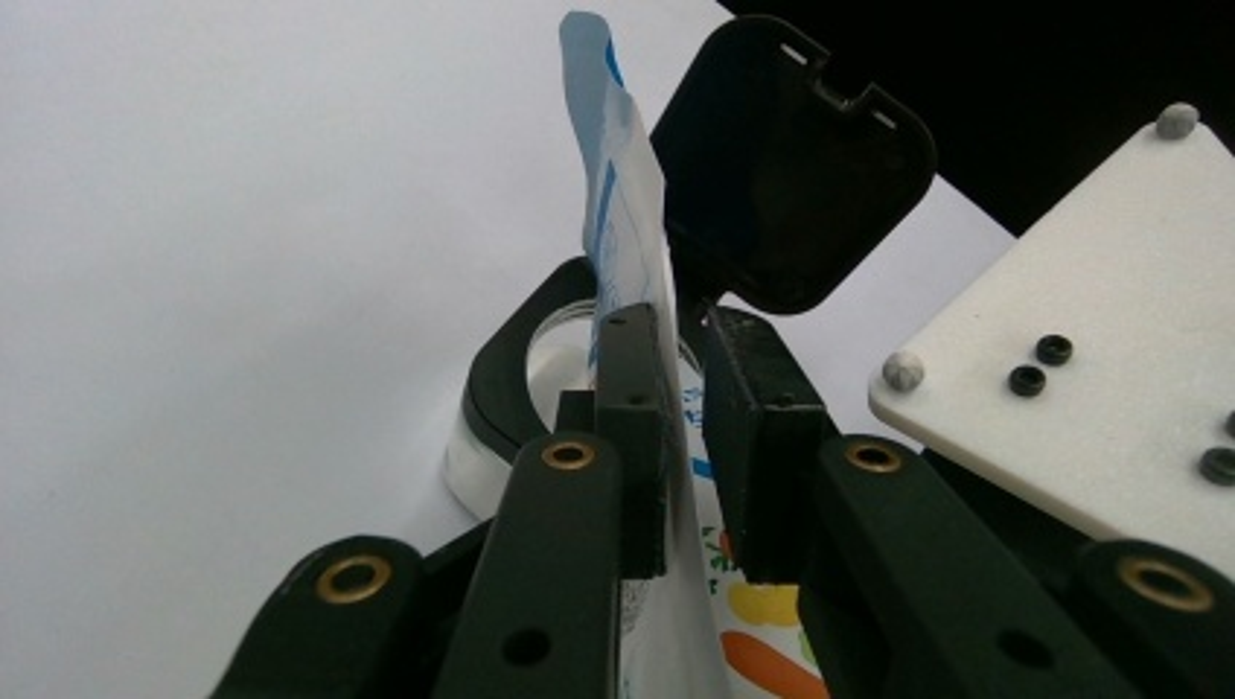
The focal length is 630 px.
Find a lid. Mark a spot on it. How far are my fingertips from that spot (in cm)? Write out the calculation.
Where the fingertips would meet: pixel (674, 360), depth ~ 11.2 cm
Lid: pixel (787, 161), depth ~ 17.9 cm
Ahead = object depth - fingertip depth = 17.9 - 11.2 = 6.7 cm
Right of the fingertips ~ 3.8 cm
Down from the fingertips ~ -5.5 cm
Total distance = sqrt(ahead**2 + right**2 + down**2) = sqrt(6.7**2 + 3.8**2 + (-5.5)**2) = 9.5 cm
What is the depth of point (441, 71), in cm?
34.0
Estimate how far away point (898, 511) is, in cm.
6.4
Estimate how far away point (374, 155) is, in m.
0.298
